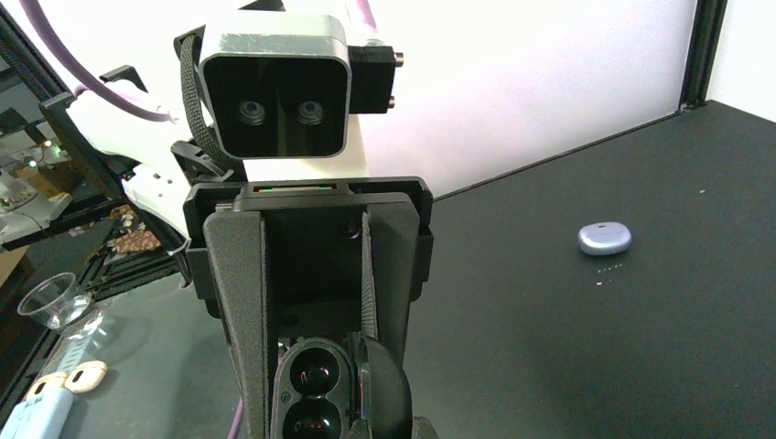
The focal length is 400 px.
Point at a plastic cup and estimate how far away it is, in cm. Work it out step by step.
Location: (58, 301)
Opposite edges: (39, 283), (67, 324)
Apparent size = sqrt((67 - 39)^2 + (324 - 283)^2) = 50 px
Physical size: about 8.2 cm
Depth = focal length * physical size / apparent size = 400 * 8.2 / 50 = 65.6 cm
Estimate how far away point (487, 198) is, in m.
0.669
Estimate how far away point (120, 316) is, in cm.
69.7
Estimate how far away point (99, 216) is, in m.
1.078
